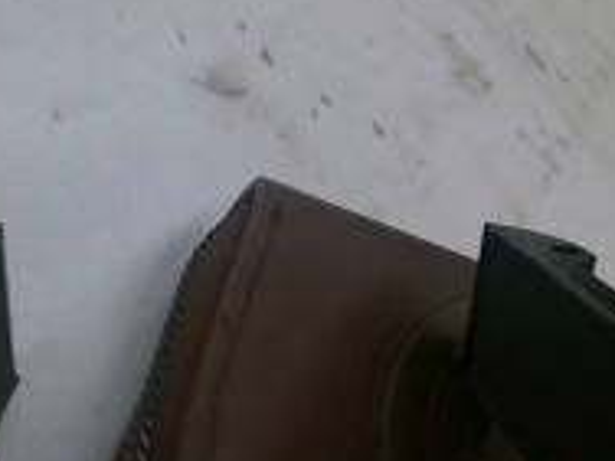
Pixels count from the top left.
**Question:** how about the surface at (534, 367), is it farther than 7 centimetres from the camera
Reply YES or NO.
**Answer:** YES

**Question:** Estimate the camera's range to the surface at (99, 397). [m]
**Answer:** around 0.10 metres

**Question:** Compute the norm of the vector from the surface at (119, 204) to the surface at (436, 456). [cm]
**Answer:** around 6 centimetres

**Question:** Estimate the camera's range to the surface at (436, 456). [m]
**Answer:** around 0.10 metres

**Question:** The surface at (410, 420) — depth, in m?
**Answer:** around 0.10 metres

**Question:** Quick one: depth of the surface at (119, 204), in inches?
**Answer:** around 5 inches

